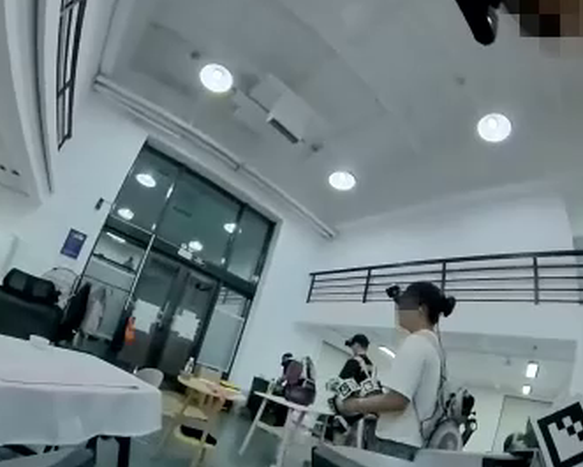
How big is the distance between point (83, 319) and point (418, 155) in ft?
22.128

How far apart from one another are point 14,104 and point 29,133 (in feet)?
1.665

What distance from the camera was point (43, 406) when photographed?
16.43 inches

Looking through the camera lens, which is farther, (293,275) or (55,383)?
(293,275)

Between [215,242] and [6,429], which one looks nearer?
[6,429]

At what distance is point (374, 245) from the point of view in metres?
6.293

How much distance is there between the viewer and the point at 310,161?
20.761ft

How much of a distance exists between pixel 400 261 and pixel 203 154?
4.529 meters

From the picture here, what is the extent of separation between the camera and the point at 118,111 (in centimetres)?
445.7

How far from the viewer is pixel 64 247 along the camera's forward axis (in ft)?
10.513

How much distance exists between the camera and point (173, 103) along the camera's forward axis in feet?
16.078

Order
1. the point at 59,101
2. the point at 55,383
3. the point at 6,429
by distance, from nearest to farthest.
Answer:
the point at 6,429, the point at 55,383, the point at 59,101

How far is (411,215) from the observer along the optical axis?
20.056 feet

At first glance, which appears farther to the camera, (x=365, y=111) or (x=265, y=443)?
(x=365, y=111)

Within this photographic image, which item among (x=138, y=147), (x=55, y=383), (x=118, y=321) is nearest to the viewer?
(x=55, y=383)

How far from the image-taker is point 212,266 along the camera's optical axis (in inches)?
210.83

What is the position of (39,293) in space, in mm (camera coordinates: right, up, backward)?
(-1593, -282, -1181)

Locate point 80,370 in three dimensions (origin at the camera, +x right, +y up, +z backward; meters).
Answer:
(-0.850, -0.528, -0.745)

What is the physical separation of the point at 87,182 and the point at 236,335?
4.364 meters

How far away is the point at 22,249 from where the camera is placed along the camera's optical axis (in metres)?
2.716

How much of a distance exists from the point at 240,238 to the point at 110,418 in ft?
18.175

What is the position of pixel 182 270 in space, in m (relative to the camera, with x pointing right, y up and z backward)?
(-2.108, -0.661, -4.886)

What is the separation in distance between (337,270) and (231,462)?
4.940 metres
